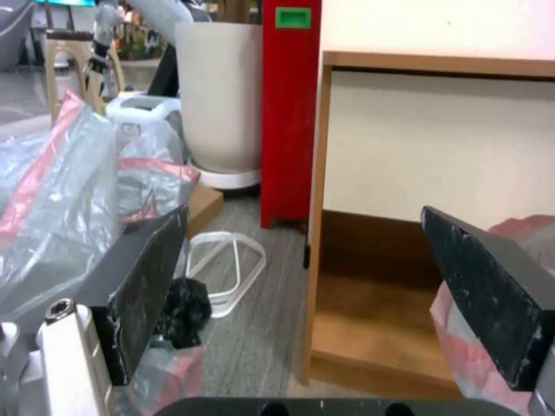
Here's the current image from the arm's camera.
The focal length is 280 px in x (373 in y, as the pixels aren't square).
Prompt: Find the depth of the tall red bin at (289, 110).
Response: The tall red bin at (289, 110) sits 86.8 centimetres from the camera.

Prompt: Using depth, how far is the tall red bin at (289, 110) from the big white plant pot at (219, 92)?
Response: The distance separating the tall red bin at (289, 110) and the big white plant pot at (219, 92) is roughly 26.9 centimetres.

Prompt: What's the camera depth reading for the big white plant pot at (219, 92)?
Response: The camera sees the big white plant pot at (219, 92) at a depth of 97.7 centimetres.

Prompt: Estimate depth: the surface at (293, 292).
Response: In this image, the depth of the surface at (293, 292) is roughly 73.9 centimetres.

